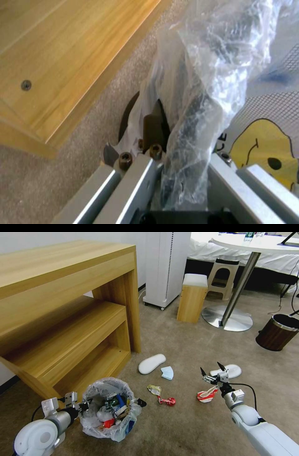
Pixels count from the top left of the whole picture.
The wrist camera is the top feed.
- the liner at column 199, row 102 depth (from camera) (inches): 3.4
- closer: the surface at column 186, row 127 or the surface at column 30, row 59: surface at column 186, row 127
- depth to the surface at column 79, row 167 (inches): 13.0
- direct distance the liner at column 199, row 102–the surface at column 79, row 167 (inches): 12.4
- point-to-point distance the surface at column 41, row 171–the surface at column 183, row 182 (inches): 13.0
